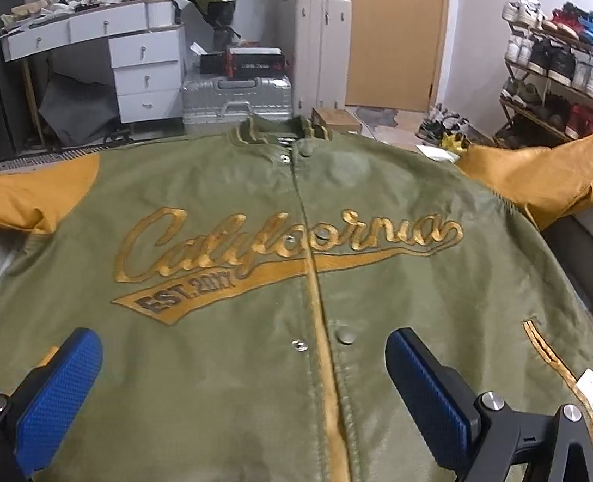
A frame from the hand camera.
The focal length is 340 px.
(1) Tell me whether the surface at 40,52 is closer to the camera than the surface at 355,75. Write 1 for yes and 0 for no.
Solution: 1
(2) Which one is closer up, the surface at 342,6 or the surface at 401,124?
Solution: The surface at 342,6.
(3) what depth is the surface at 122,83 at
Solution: 1.38 m.
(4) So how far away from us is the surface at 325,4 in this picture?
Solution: 1.25 m.
